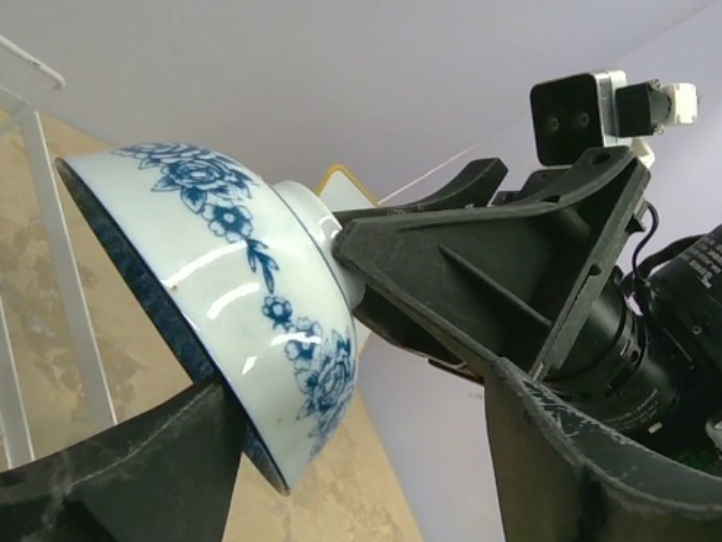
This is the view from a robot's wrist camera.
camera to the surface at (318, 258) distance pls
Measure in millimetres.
Around 154 mm

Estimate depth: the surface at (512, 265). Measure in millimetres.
Around 198 mm

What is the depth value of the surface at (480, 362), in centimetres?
Around 18.4 cm

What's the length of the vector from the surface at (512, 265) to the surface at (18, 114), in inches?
Around 12.6 in

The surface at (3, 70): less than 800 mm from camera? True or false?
True

